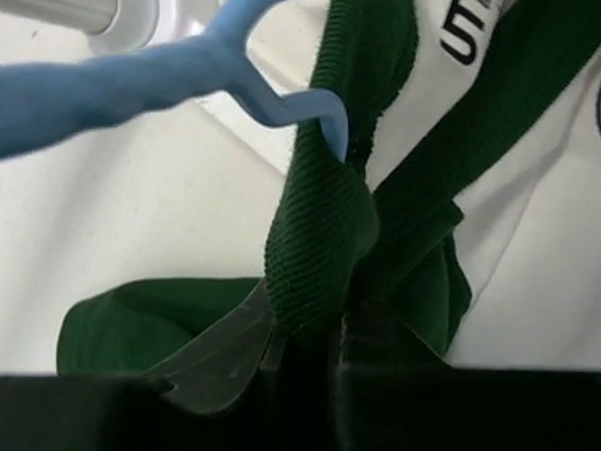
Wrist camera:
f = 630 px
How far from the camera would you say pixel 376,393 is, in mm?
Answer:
roughly 34 mm
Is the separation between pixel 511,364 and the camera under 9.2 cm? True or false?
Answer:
false
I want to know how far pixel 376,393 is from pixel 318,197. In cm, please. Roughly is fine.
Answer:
roughly 7 cm
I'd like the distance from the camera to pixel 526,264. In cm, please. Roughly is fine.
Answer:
roughly 22 cm
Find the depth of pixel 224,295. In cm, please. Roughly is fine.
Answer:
roughly 28 cm
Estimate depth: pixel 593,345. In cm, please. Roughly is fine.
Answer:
roughly 22 cm
